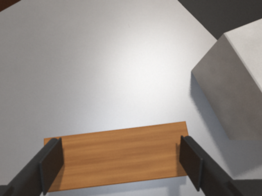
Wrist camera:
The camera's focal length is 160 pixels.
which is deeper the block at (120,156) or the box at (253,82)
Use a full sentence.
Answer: Of the block at (120,156) and the box at (253,82), the more remote from the camera is the block.
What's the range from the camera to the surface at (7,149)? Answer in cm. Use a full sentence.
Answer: The camera sees the surface at (7,149) at a depth of 16.9 cm.
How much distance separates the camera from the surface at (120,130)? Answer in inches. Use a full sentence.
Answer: The surface at (120,130) appears at a camera distance of 5.8 in.
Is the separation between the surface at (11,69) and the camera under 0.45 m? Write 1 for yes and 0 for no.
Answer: 1
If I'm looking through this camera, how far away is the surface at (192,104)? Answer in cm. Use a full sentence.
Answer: The surface at (192,104) appears at a camera distance of 18.1 cm.
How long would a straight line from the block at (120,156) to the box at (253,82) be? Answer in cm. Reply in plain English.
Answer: Straight-line distance, the block at (120,156) to the box at (253,82): 11.6 cm.
